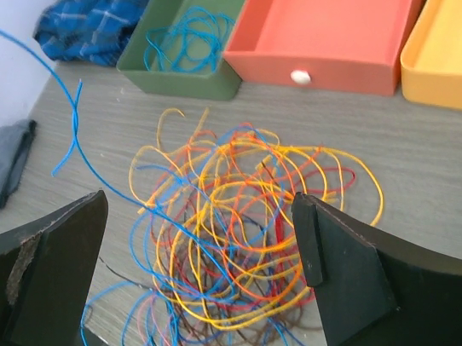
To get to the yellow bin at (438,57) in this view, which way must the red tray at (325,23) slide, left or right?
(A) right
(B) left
(A)
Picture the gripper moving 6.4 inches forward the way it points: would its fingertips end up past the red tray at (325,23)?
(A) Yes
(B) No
(B)
